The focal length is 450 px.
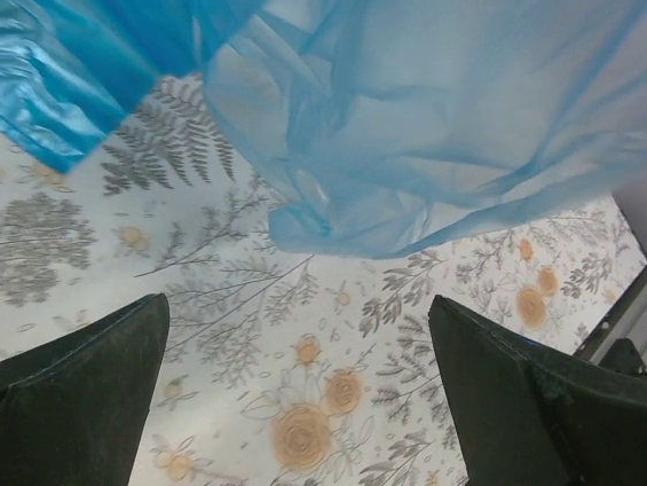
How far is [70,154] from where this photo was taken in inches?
10.13

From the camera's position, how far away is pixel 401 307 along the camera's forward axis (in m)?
0.349

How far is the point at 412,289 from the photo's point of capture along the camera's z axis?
0.360 m

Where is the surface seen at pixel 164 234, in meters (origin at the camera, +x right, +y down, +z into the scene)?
(-0.098, -0.005, 0.273)

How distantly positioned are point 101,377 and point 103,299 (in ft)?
0.538

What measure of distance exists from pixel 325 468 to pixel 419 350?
114 mm

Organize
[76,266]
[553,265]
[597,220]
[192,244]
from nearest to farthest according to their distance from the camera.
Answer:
[76,266] < [192,244] < [553,265] < [597,220]

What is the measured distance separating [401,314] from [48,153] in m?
0.261

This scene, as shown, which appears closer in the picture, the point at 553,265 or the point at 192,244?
the point at 192,244

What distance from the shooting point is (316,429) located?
0.944 ft

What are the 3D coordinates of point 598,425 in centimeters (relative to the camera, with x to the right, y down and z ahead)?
(4.1, 2.7, 6.7)

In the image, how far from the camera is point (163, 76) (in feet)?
0.980

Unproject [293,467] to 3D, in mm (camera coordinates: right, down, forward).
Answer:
(-18, 139, 274)

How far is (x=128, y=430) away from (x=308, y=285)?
203 mm

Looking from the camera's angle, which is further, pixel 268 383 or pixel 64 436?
pixel 268 383

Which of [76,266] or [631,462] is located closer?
[631,462]

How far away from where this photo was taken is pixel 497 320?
39.8cm

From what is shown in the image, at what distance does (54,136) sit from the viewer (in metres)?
0.255

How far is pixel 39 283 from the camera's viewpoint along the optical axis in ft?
0.760

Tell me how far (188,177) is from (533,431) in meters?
0.254

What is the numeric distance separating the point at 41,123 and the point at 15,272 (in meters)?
0.089

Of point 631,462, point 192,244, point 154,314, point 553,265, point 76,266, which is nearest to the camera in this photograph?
point 631,462

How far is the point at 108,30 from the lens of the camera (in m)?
0.275
